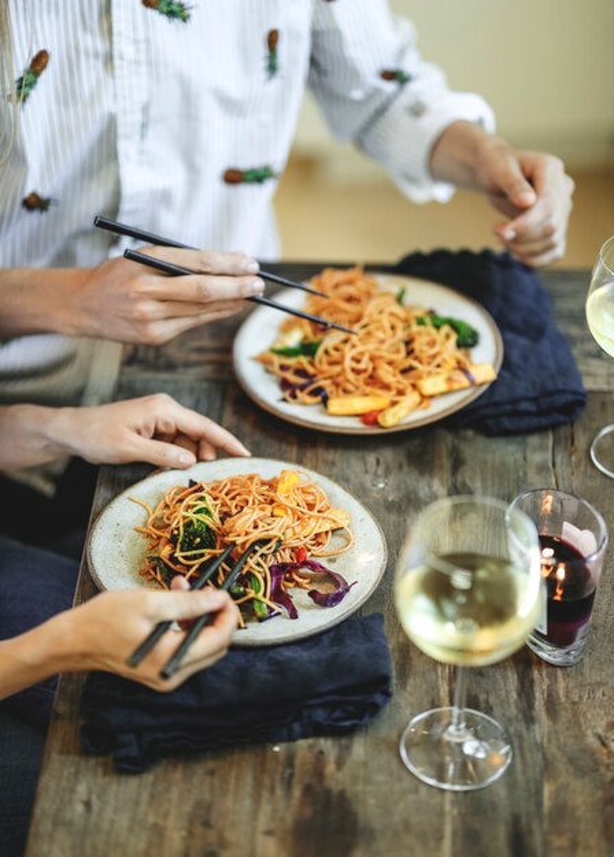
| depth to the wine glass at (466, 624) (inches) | 43 |
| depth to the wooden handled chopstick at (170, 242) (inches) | 56 |
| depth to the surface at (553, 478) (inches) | 56 |
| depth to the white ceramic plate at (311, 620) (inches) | 49 |
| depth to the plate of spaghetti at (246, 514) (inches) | 51 |
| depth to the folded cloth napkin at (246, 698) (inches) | 47 |
